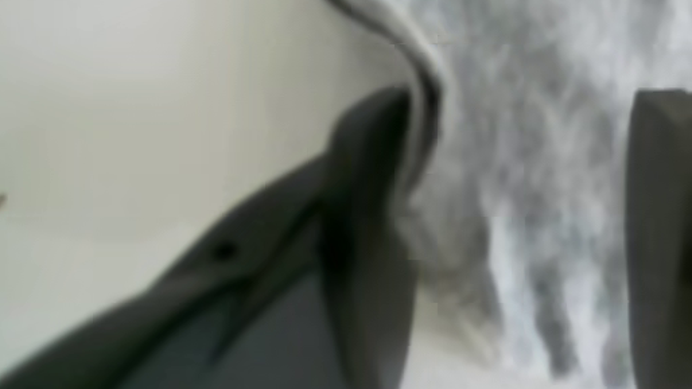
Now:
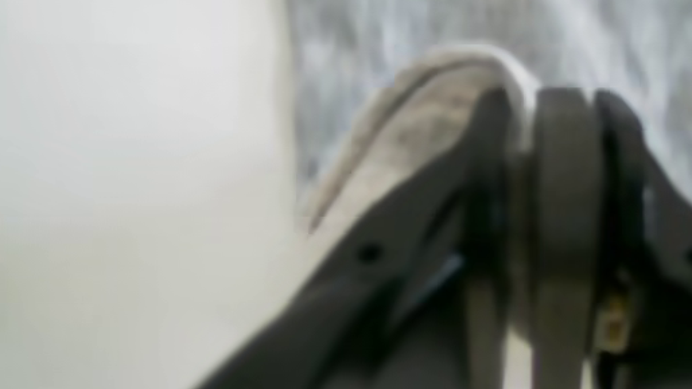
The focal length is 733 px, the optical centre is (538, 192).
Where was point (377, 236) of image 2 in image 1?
on the gripper
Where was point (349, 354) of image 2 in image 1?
on the gripper
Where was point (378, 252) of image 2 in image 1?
on the gripper
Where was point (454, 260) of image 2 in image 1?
on the gripper
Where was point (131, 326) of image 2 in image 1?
out of view
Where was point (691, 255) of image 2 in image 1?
on the gripper
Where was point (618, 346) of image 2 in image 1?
on the gripper
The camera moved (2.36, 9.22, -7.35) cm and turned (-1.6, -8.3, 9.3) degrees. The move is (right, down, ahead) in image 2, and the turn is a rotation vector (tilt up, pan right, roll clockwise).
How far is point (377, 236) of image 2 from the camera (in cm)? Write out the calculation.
Match in image 1: it moves with the camera, so can't triangulate
Depth by eye ≈ 8.9 cm
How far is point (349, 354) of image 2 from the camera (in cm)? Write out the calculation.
Match in image 1: it moves with the camera, so can't triangulate
Depth by eye ≈ 7.2 cm
